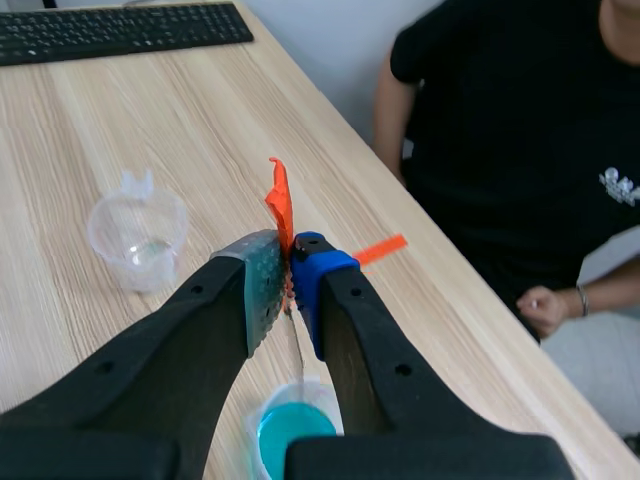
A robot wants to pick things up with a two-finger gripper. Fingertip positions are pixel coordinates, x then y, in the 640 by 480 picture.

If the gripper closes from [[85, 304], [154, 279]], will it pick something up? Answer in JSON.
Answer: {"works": false, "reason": "finger_hits_object"}

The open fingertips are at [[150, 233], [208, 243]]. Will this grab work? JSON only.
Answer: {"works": true}

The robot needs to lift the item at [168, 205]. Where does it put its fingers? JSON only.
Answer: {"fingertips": [[159, 230], [196, 222]]}

